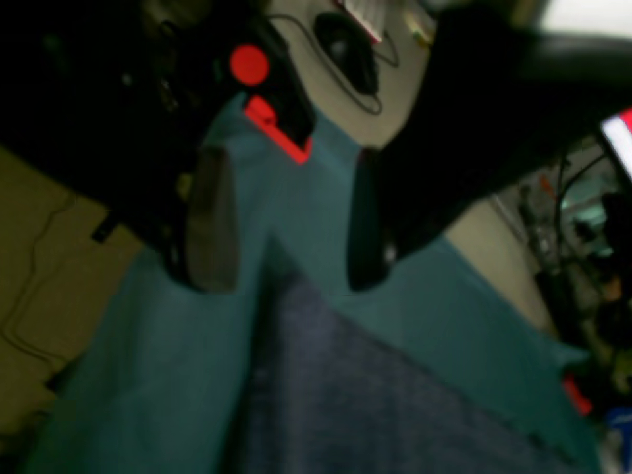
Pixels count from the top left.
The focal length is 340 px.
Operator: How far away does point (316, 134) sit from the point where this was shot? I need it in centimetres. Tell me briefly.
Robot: Estimated at 28.8 centimeters.
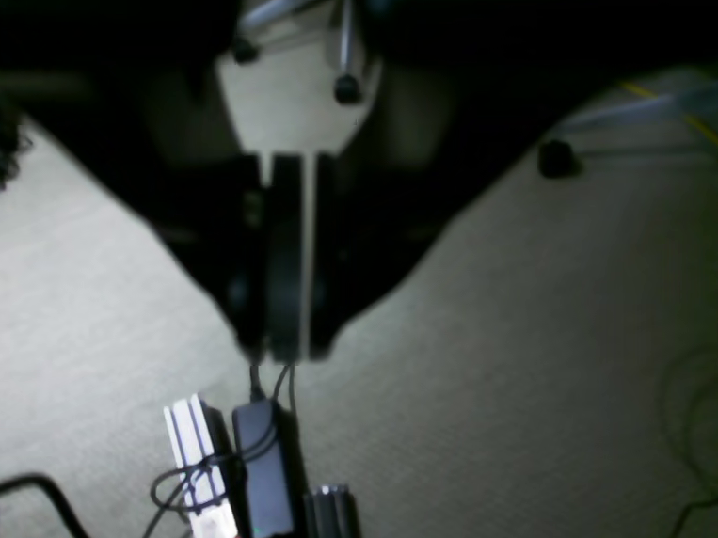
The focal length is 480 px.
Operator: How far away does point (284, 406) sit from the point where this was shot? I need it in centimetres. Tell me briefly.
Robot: Estimated at 80.9 centimeters.
